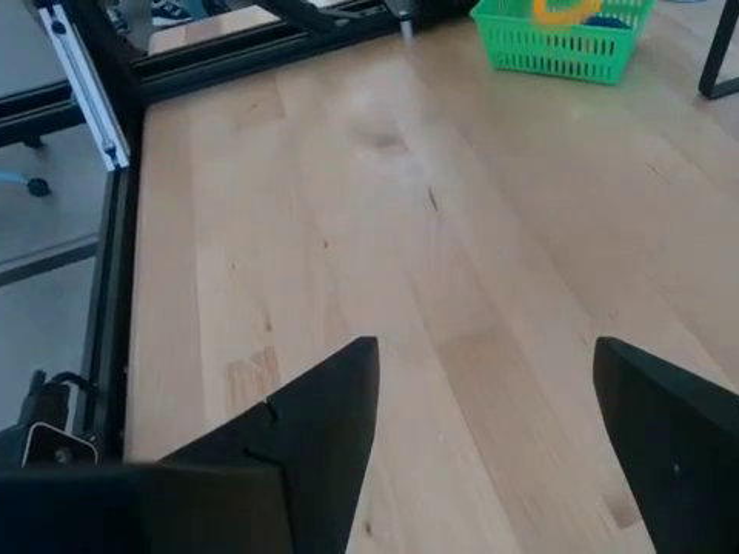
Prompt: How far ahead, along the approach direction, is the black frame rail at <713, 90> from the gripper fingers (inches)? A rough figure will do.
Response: The gripper's remaining advance to be level with the black frame rail at <713, 90> is 14 inches.

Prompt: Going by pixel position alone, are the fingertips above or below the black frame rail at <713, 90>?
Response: The fingertips appear below the black frame rail at <713, 90> in the picture.

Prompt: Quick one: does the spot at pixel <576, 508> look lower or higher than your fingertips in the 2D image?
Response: In the 2D image, the spot at pixel <576, 508> appears lower than the fingertips.

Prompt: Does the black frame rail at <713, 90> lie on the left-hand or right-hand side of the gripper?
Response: Relative to my fingers, the black frame rail at <713, 90> is on my right.

